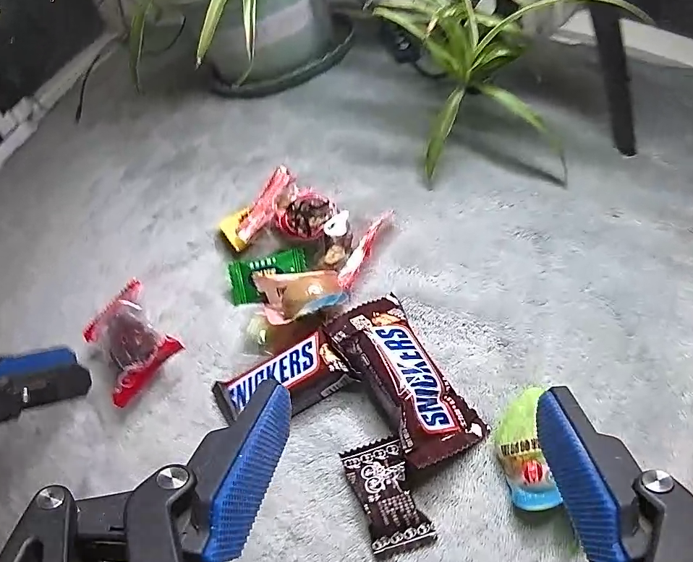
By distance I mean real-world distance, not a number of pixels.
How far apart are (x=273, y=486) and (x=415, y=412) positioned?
0.081 metres

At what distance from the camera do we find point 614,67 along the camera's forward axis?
210 mm

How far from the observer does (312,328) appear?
0.743ft

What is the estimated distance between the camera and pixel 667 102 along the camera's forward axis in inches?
10.10

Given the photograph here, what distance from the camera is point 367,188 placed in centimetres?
28.3

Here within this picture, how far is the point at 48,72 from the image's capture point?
610mm

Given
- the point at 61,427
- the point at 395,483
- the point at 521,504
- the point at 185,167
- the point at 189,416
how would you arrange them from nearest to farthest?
the point at 521,504, the point at 395,483, the point at 189,416, the point at 61,427, the point at 185,167

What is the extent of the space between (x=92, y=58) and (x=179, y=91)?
0.406 metres

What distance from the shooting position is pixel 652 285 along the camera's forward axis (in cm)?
19.4

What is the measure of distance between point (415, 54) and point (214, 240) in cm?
23.3

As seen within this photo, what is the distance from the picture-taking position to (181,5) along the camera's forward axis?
1.009ft

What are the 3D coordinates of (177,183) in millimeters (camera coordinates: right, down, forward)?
(-143, -80, 349)

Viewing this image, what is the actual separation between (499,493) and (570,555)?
0.044 m

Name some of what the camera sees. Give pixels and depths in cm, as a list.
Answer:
- snacks (327, 339): 21.1 cm

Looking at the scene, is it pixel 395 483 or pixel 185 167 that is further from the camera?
pixel 185 167

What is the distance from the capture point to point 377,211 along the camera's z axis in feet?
0.889

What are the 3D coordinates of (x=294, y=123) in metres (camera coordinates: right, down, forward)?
(-0.044, -0.127, 0.346)

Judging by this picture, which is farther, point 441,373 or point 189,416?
point 189,416
